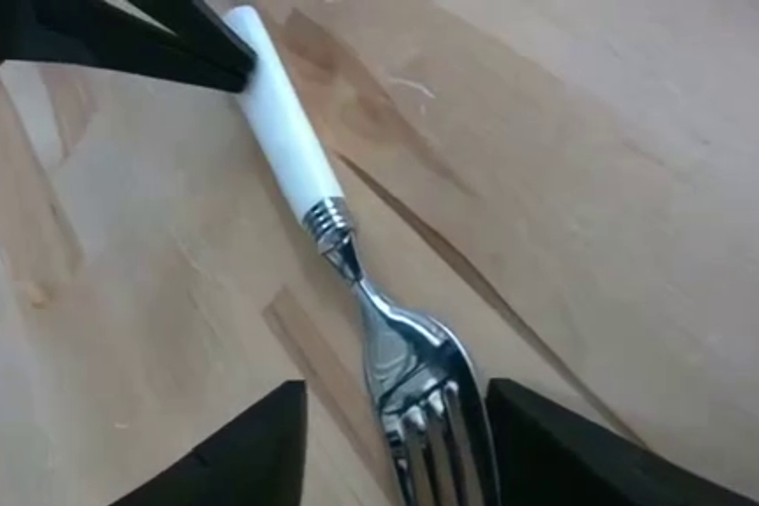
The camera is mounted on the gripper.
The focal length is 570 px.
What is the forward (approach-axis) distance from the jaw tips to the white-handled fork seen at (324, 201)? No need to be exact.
About 4 cm along the axis.
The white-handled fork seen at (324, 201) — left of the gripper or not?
Yep
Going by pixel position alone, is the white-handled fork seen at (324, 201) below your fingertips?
Nope.
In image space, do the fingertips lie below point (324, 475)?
Nope.
